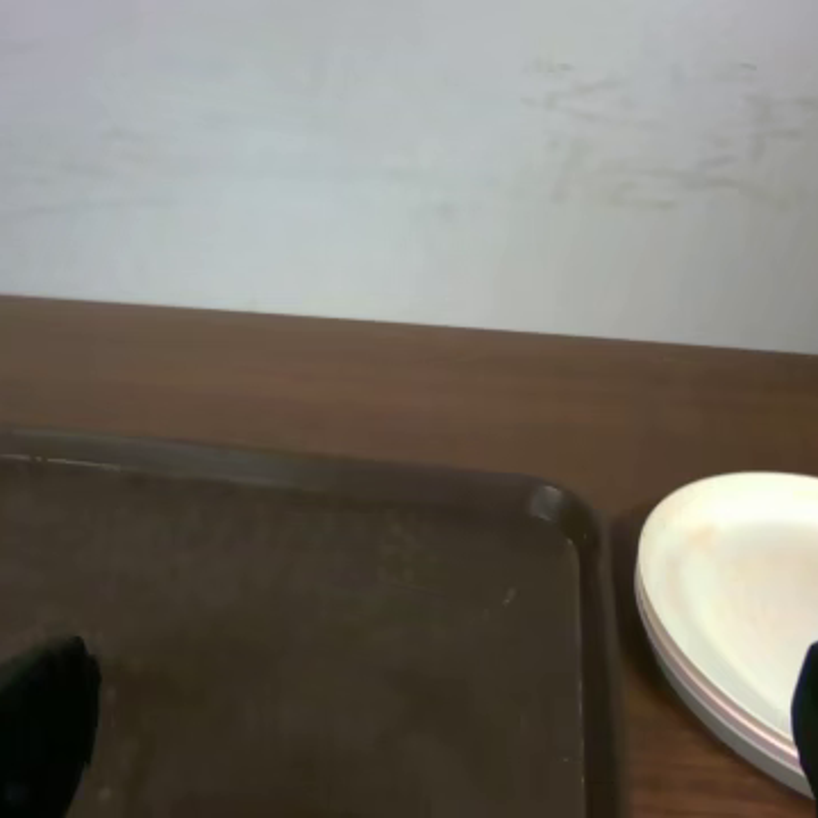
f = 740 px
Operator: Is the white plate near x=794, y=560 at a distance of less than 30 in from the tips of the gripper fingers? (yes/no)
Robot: yes
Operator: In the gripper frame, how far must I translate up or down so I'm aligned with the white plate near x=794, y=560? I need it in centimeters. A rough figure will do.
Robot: It's 15 cm down in the gripper's frame.
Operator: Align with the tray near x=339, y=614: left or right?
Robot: Confirmed: left.
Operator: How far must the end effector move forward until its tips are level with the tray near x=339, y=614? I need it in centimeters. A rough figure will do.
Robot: Around 20 cm forward.
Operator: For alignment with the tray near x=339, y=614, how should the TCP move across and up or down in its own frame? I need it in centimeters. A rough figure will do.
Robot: You'd move 5 cm left and 16 cm down.
